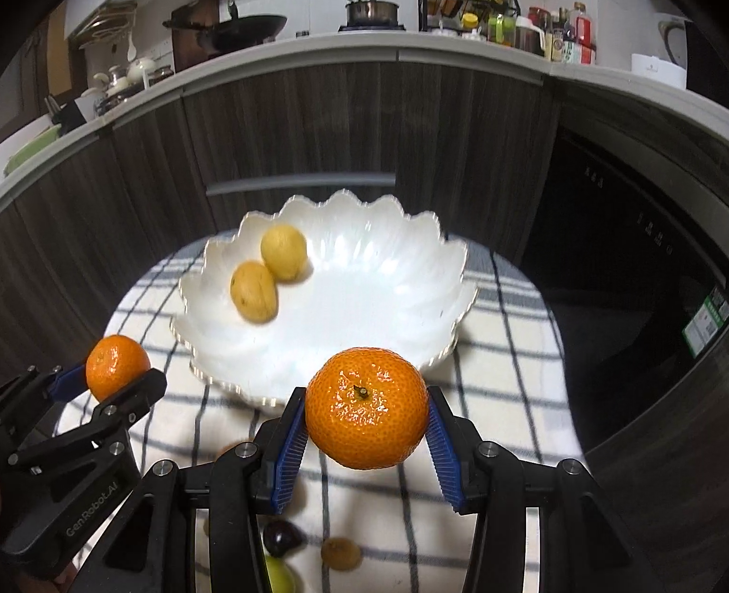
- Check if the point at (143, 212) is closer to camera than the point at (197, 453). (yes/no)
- no
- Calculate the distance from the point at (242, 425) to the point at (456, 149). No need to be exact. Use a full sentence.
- Measured point to point, the point at (242, 425) and the point at (456, 149) are 73 cm apart.
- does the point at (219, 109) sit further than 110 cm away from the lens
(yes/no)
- no
